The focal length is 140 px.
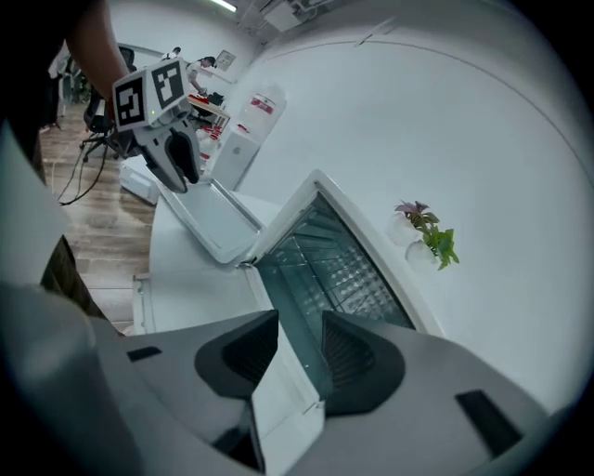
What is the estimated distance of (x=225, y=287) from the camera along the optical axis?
0.841 ft

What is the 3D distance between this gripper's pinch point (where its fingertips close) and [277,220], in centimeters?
16.9

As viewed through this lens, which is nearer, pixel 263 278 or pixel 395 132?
pixel 263 278

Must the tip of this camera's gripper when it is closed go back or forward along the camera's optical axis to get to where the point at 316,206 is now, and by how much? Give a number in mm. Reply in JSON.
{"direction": "forward", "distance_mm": 129}

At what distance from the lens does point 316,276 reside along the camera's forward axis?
1.494ft

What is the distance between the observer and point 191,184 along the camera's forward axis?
14.59 inches

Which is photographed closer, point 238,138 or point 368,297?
point 368,297

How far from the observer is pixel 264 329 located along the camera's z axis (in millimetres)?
85

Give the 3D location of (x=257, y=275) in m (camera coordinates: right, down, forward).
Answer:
(-0.089, 0.075, 0.299)

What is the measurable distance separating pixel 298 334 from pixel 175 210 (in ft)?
1.305

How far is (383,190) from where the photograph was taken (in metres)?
0.486

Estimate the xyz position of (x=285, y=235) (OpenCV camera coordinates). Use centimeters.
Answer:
(-2.4, -1.1, 26.8)

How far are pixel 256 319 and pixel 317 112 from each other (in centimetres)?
110.5

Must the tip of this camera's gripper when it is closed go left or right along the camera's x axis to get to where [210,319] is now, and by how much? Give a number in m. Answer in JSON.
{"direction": "left", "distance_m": 0.144}

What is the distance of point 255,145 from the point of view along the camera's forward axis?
41.28 inches

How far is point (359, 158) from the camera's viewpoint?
1.808 ft

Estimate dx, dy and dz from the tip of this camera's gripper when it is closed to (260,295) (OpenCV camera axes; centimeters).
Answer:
(-7.0, 5.8, 16.8)

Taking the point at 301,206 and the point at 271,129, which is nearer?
the point at 301,206

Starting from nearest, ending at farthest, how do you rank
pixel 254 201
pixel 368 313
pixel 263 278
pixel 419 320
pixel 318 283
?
1. pixel 419 320
2. pixel 263 278
3. pixel 368 313
4. pixel 318 283
5. pixel 254 201

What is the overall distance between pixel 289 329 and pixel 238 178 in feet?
4.470

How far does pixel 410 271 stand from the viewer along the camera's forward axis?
12.3 centimetres

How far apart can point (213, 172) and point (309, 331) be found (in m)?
1.363

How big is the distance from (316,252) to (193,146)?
410 mm

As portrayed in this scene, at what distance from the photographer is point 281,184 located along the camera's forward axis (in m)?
0.856

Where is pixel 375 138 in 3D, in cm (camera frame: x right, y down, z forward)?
(35.4, -46.6, 50.4)

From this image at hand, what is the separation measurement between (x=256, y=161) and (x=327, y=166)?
2.447ft

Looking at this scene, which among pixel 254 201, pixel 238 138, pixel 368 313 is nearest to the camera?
pixel 368 313
